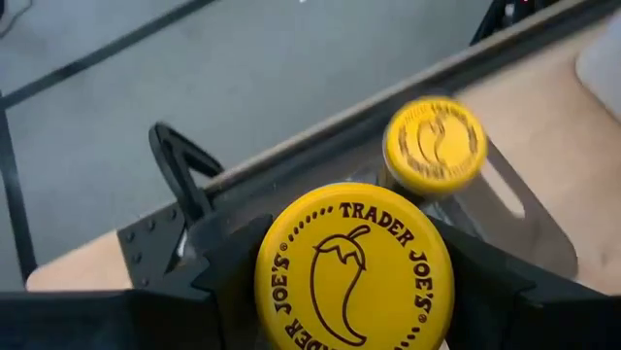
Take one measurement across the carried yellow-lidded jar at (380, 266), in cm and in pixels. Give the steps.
Physical size: about 4.6 cm
Edge pixels: (256, 266), (450, 266)
Size in pixels = 450 - 256 = 194 px
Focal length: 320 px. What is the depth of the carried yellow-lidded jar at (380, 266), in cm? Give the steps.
Distance = focal length * physical size / size in pixels = 320 * 4.6 / 194 = 7.6 cm
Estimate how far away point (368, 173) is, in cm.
25.6
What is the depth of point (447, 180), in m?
0.148
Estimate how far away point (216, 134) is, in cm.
122.2
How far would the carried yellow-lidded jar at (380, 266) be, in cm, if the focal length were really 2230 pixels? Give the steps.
Distance = focal length * physical size / size in pixels = 2230 * 4.6 / 194 = 52.9 cm
